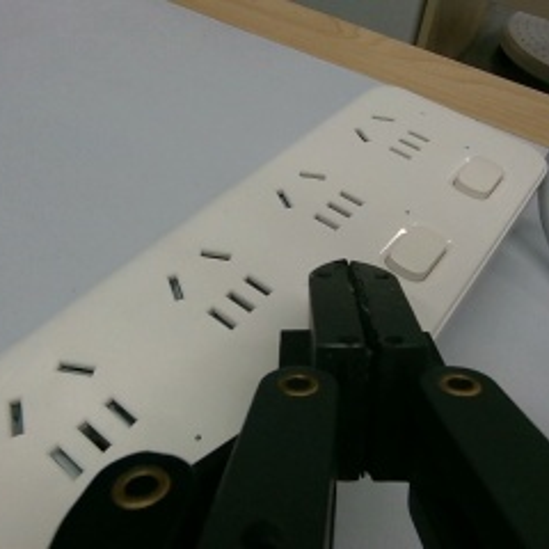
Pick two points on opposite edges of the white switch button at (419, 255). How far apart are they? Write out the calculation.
Physical size: about 1.2 cm
Edges: (396, 238), (433, 265)
Apparent size = sqrt((433 - 396)^2 + (265 - 238)^2) = 46 px
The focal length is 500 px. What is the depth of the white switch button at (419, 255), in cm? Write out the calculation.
Distance = focal length * physical size / apparent size = 500 * 1.2 / 46 = 13.0 cm
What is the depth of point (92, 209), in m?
0.172
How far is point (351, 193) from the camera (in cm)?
14.3
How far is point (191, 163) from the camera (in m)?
0.193
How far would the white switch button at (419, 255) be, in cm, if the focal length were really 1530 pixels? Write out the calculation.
Distance = focal length * physical size / apparent size = 1530 * 1.2 / 46 = 39.9 cm
